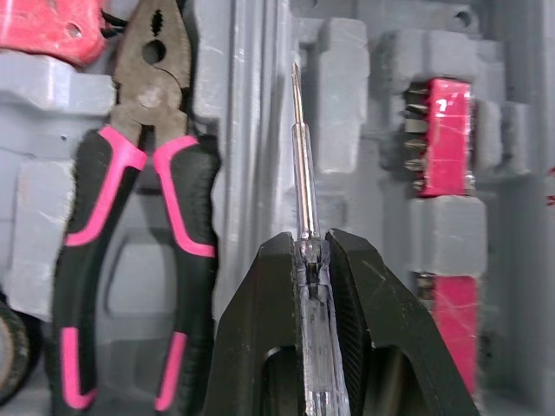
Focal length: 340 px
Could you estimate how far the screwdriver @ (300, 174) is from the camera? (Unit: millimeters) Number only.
106
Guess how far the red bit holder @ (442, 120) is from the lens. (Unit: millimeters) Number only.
130
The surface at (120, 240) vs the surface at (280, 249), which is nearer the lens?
surface at (280, 249)
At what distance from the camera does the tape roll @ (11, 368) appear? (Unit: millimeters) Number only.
112
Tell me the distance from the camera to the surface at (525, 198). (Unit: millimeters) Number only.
137
